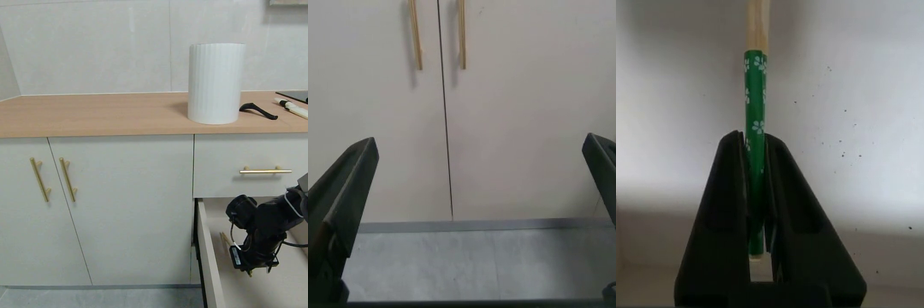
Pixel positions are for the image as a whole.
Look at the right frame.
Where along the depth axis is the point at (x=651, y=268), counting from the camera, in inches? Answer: 9.2
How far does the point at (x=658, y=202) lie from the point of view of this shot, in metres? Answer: 0.216
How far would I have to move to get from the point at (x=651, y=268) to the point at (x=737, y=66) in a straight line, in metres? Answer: 0.177
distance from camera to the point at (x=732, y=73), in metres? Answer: 0.176
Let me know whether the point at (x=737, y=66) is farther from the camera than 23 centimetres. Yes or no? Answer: no
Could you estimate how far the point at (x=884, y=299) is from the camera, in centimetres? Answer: 24.4
